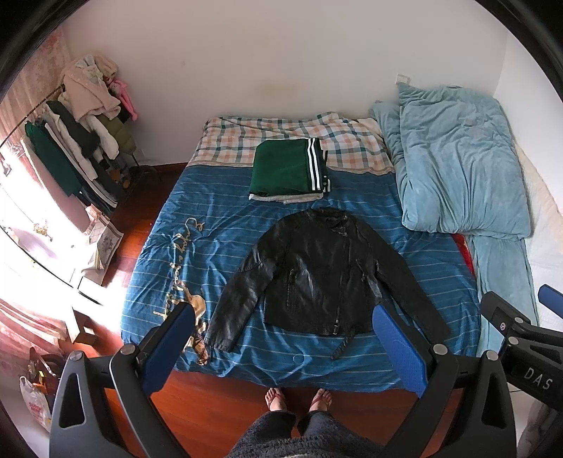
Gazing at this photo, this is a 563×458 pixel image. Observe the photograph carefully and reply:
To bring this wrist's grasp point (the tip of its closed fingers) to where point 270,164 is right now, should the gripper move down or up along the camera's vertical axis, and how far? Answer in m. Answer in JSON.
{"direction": "up", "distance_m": 0.353}

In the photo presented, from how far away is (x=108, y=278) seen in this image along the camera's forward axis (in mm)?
1241

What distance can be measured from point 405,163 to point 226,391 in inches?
57.19

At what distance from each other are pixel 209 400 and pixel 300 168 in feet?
4.037

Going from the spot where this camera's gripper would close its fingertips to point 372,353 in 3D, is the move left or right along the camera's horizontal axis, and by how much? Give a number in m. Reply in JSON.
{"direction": "right", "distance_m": 0.280}

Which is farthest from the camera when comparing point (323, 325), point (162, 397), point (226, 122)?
point (226, 122)

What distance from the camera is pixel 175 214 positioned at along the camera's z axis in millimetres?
893

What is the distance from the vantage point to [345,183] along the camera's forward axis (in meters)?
0.923

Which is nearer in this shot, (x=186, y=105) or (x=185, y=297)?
(x=185, y=297)

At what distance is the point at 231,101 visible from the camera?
1152mm

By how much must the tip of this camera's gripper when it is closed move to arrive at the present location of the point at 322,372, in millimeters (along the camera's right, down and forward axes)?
(120, 356, 435)

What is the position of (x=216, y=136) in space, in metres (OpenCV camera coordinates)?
(-0.393, -0.635, 1.140)

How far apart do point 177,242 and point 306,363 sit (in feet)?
2.187

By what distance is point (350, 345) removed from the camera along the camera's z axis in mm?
600

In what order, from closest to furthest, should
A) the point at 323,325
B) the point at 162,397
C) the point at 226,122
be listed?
the point at 323,325, the point at 162,397, the point at 226,122

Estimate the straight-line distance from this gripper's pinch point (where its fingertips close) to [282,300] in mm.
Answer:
582

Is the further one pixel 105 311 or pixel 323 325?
pixel 105 311

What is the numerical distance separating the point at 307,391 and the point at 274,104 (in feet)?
5.401

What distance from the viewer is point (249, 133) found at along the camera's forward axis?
1152 millimetres

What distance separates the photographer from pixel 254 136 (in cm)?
113.9

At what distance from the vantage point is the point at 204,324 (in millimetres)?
659

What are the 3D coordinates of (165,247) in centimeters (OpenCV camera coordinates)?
(-49.2, 1.7, 81.4)

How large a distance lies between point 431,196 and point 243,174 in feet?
2.810

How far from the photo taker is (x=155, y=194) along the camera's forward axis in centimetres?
157.4

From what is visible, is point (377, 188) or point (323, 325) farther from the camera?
point (377, 188)

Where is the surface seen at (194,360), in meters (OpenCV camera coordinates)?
(-0.291, 0.384, 0.593)

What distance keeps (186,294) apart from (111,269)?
1111 mm
